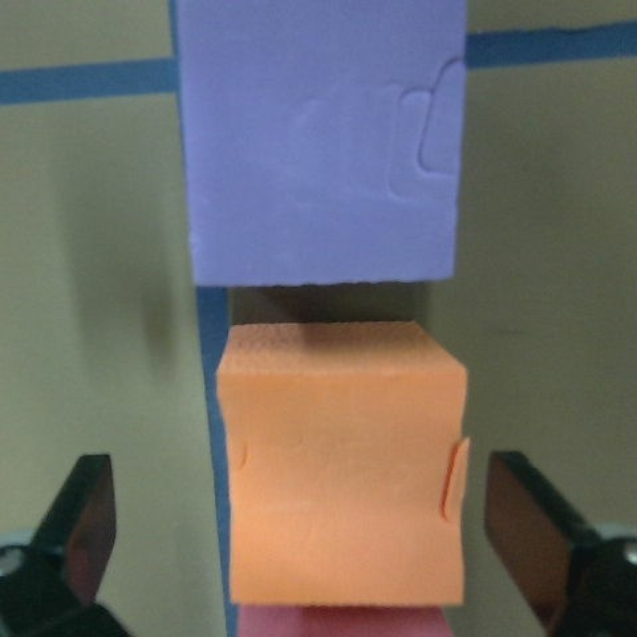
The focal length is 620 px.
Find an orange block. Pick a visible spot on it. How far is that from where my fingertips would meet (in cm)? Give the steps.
Where the fingertips would meet: pixel (299, 467), depth ≈ 15.9 cm
Orange block: pixel (348, 450), depth ≈ 14.9 cm
Ahead = object depth - fingertip depth = 14.9 - 15.9 = -1.0 cm
Right of the fingertips ≈ 1.1 cm
Down from the fingertips ≈ -0.7 cm
Straight-line distance = sqrt(ahead^2 + right^2 + down^2) = sqrt((-1.0)^2 + 1.1^2 + (-0.7)^2) = 1.6 cm
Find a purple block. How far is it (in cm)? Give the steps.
Pixel: (321, 105)
Edge pixels: (185, 143), (459, 143)
Size in the image = 459 - 185 = 274 px
Real size ≈ 5.8 cm
Distance from the camera = focal length * real size / size in the image = 620 * 5.8 / 274 = 13.1 cm
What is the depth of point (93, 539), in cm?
12.6
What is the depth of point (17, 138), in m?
0.194
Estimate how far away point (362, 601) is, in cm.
15.5
